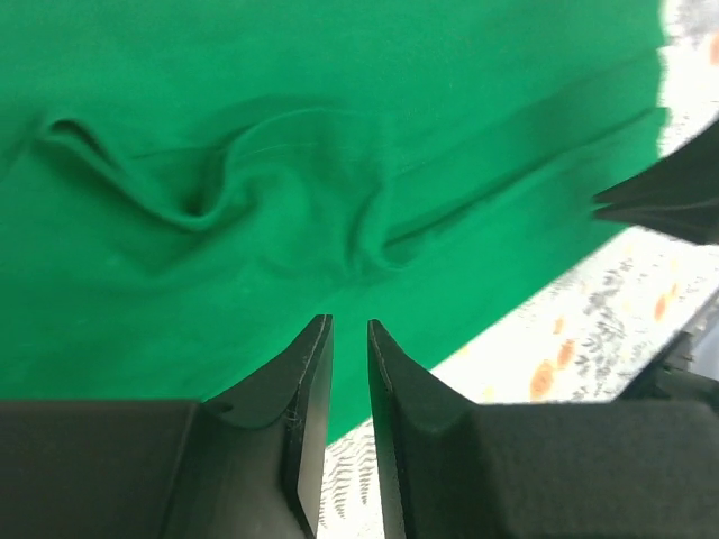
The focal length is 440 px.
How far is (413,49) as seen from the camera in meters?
0.236

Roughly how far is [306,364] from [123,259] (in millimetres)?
110

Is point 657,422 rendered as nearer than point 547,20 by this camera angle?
Yes

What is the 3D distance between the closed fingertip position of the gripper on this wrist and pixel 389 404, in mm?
70

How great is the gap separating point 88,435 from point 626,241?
51.8 cm

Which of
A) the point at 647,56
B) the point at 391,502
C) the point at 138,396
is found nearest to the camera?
the point at 391,502

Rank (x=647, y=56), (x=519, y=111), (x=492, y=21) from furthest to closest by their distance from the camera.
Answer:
(x=647, y=56)
(x=519, y=111)
(x=492, y=21)

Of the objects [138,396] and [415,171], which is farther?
[415,171]

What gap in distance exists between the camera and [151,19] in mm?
163

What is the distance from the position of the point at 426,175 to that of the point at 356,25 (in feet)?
0.295

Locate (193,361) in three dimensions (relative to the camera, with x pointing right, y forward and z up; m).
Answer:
(-0.070, 0.197, -0.039)

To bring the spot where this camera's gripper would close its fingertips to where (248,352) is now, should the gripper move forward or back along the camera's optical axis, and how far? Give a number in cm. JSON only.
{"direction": "forward", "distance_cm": 6.3}

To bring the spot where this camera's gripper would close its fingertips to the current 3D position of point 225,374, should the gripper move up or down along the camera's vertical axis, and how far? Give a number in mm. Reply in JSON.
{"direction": "down", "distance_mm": 29}

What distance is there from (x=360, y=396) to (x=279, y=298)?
8.5 centimetres

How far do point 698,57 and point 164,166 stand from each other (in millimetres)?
570

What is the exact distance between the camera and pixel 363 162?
0.763 feet

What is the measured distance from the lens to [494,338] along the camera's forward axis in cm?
34.1

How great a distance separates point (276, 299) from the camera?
0.218 m

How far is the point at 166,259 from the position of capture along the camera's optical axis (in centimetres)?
18.3

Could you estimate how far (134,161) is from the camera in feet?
0.544

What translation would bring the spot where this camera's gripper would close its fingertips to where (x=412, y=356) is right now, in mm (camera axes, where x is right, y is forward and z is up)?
(41, 133, -35)

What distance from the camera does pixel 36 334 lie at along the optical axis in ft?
0.523

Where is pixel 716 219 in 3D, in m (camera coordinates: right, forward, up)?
(0.249, 0.297, 0.037)

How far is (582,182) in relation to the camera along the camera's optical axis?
37.2 centimetres

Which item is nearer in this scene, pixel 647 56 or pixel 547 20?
pixel 547 20

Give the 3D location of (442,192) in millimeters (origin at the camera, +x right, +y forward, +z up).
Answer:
(57, 273, 50)

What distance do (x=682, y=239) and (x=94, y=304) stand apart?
378 millimetres
